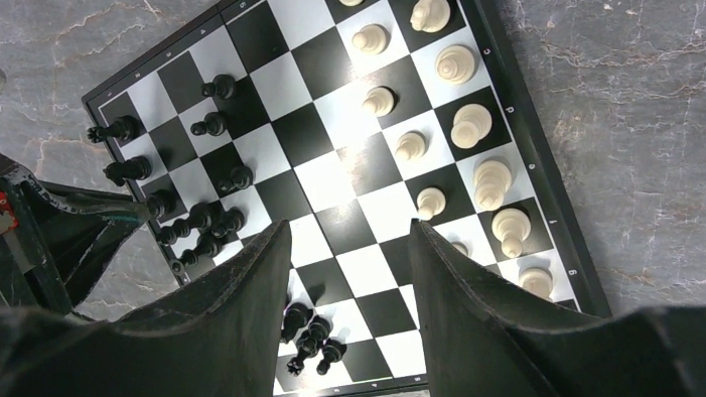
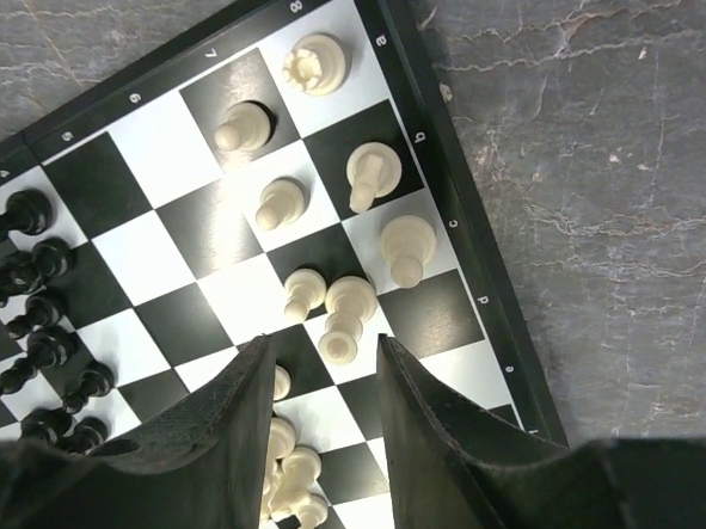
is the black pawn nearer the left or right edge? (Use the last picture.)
left
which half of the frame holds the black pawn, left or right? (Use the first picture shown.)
left
